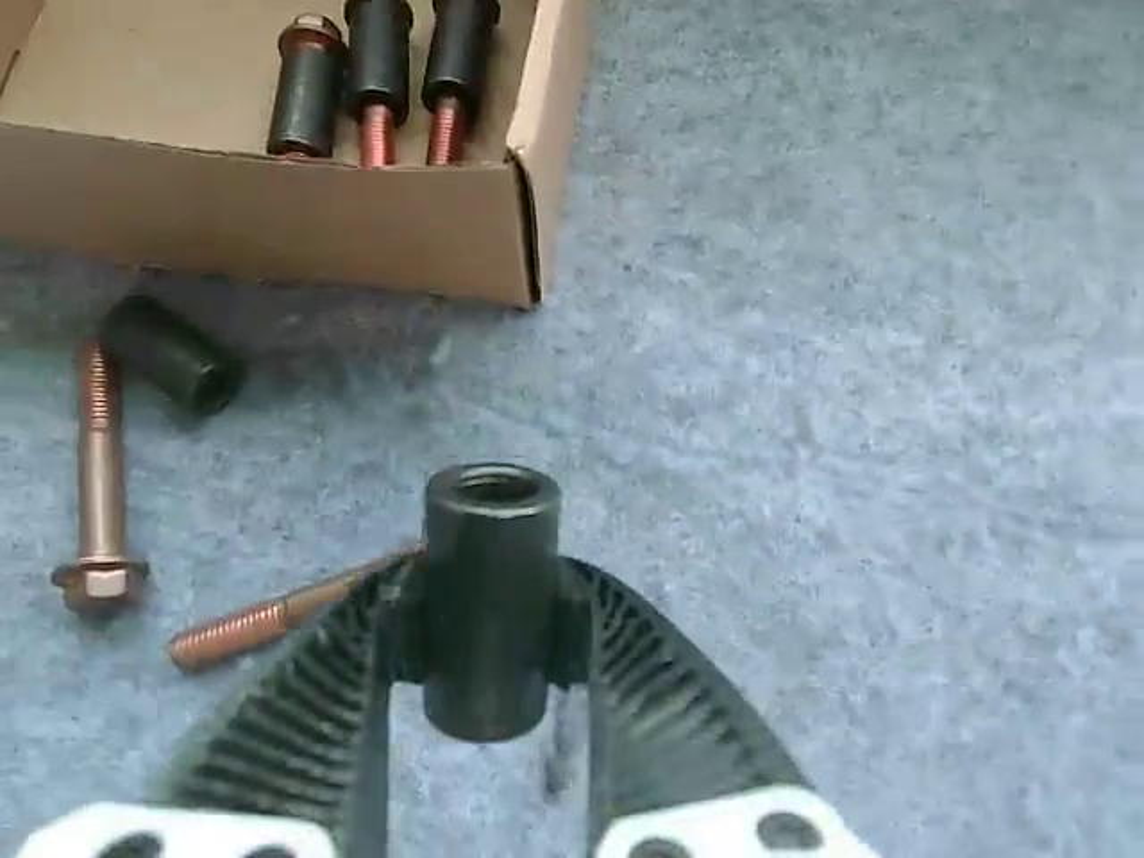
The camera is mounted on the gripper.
> Can you estimate how long the loose sleeve at (x=170, y=354) is? [centimeters] Return JSON.
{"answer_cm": 3.7}
> Given the held sleeve at (x=487, y=538) and the cardboard box, return the one farther from the camera. Return JSON.
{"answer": "cardboard box"}
> Estimate the loose sleeve at (x=170, y=354)'s real width, not how big it looks in the image. [centimeters] Return JSON.
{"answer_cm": 1.9}
